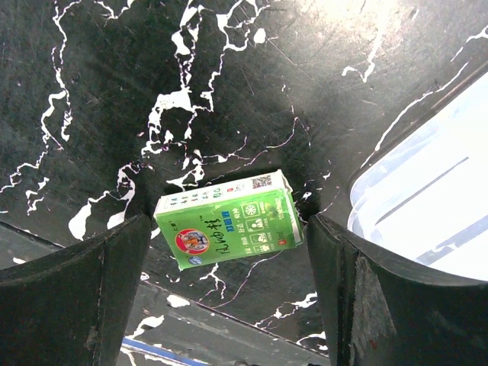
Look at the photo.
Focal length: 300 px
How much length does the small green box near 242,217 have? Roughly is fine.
Roughly 2 inches.

